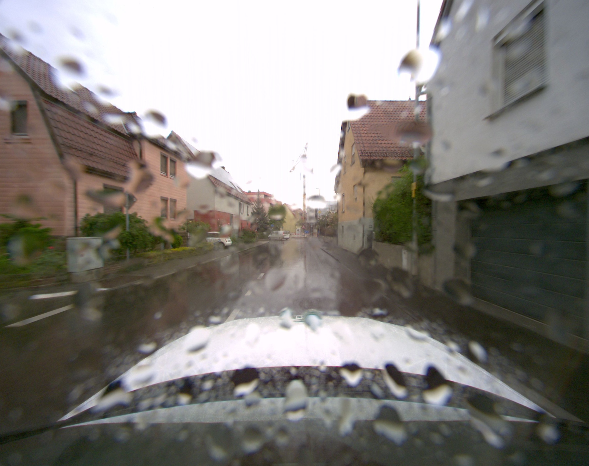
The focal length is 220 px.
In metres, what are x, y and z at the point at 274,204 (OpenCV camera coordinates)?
(-7.46, -8.12, 67.43)

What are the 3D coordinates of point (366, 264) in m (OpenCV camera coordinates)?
(2.90, 1.39, 9.44)

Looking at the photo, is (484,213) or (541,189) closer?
(541,189)

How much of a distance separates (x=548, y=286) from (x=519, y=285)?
434 millimetres

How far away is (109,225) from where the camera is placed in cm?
799

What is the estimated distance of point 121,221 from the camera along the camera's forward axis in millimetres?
8486

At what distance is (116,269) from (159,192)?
723 cm

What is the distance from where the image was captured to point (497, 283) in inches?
166

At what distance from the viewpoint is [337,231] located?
64.2 feet

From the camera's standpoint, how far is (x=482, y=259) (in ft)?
15.0

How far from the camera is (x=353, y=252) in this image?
1373 cm

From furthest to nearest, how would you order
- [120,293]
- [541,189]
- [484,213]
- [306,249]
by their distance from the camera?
[306,249] → [120,293] → [484,213] → [541,189]

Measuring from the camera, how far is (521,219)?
12.3 feet

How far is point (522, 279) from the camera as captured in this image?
149 inches

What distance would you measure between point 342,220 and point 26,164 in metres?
16.9

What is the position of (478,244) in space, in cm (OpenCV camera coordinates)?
(381, 28, 467)

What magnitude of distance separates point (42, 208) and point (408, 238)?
13.3 m

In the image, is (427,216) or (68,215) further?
(68,215)

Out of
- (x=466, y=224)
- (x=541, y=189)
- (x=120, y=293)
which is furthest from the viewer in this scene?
(x=120, y=293)

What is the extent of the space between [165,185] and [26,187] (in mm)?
6432

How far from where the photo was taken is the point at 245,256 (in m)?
31.9

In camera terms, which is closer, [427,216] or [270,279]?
[427,216]

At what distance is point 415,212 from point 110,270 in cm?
1025
